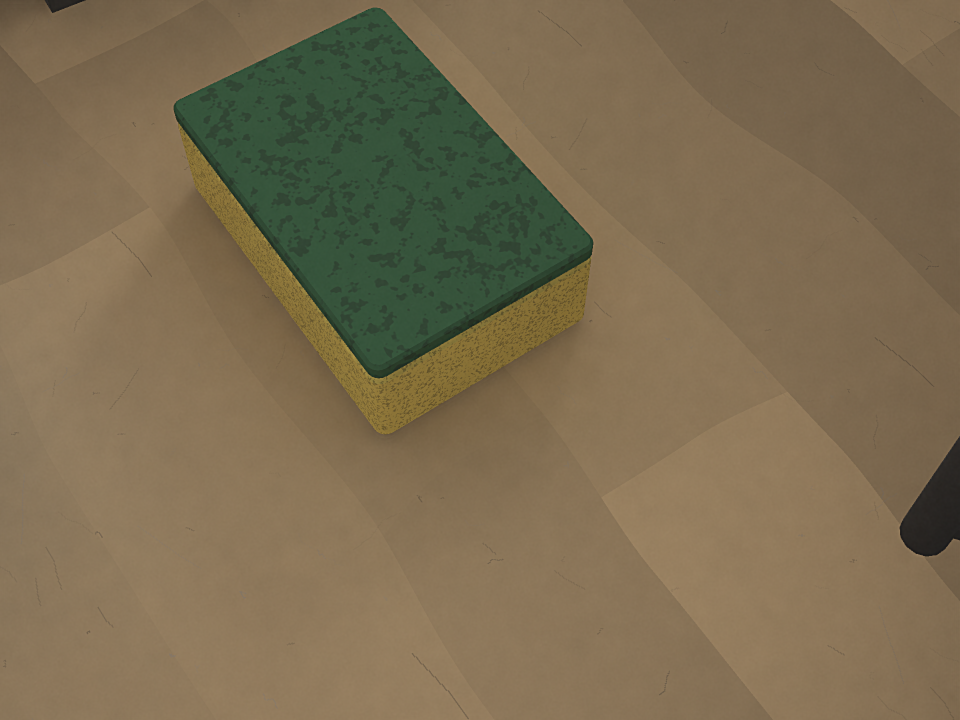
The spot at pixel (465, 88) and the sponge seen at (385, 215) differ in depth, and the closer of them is the sponge seen at (385, 215).
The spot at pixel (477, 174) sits 367 mm from the camera.
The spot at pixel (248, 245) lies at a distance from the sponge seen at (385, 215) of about 50 mm.
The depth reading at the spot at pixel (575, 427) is 368 mm.
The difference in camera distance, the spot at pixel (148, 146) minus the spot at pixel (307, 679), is 90 mm.
